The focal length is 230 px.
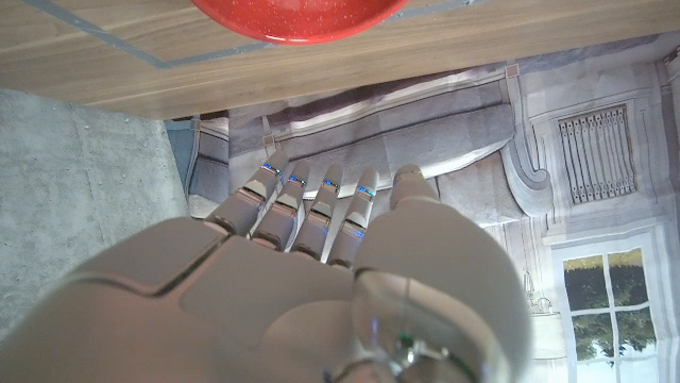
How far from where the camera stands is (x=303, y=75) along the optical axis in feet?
1.46

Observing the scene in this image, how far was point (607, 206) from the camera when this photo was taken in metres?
0.54

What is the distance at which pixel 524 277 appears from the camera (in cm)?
58.6

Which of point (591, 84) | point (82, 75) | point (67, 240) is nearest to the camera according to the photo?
point (82, 75)

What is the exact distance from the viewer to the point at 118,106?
466 millimetres

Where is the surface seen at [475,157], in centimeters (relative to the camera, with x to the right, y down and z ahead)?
(33.3, -8.6, 56.0)

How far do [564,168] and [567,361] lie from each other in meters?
0.45

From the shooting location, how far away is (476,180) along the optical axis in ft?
1.86

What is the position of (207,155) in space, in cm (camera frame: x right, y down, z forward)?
(-32.2, -9.6, 59.4)

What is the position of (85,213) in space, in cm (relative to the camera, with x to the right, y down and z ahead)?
(-44.9, 2.7, 42.3)

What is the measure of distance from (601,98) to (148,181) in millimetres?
1059

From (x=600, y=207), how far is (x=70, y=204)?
1.07 m

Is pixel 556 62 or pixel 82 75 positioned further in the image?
pixel 556 62

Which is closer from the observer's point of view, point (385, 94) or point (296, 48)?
point (296, 48)

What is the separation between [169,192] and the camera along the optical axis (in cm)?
61.4

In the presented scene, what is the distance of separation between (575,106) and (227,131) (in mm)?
826

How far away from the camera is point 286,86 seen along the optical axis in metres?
0.49

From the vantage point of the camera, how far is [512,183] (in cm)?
56.1

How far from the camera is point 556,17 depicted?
0.37 m

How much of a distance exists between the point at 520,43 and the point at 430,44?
20.0cm

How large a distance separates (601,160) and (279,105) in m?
0.76

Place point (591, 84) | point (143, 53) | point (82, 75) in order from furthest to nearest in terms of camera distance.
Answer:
point (591, 84) → point (82, 75) → point (143, 53)

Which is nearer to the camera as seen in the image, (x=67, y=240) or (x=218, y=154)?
(x=67, y=240)
